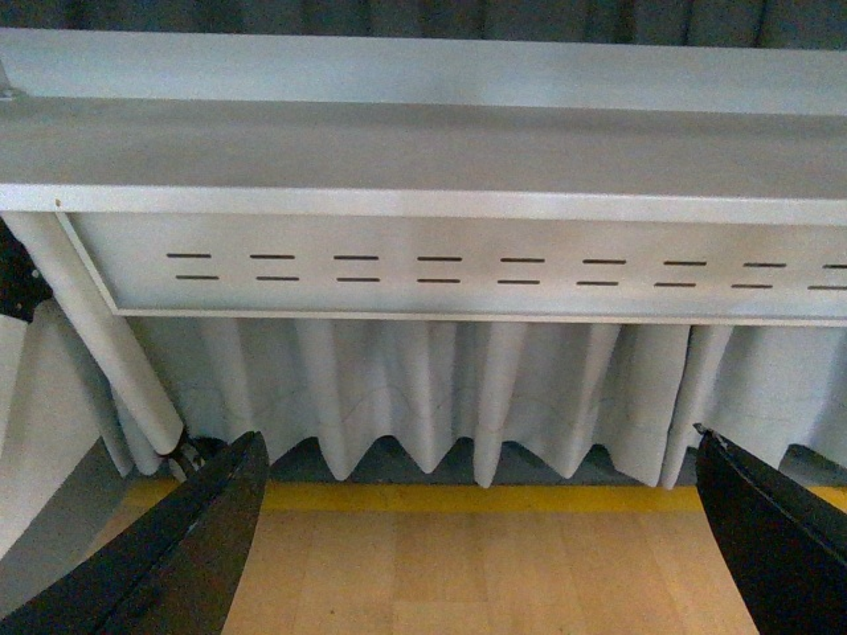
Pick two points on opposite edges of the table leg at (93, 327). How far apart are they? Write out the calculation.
Actual size: about 4.2 cm
Endpoints: (80, 336), (113, 315)
Size in pixels = sqrt((113 - 80)^2 + (336 - 315)^2) = 39 px
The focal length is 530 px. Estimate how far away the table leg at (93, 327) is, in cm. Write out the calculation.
Depth = focal length * actual size / size in pixels = 530 * 4.2 / 39 = 57.1 cm
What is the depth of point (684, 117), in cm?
57.6
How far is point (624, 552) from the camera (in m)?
0.732
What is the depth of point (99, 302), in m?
0.532
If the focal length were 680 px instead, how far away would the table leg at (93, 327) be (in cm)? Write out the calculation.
Depth = focal length * actual size / size in pixels = 680 * 4.2 / 39 = 73.2 cm
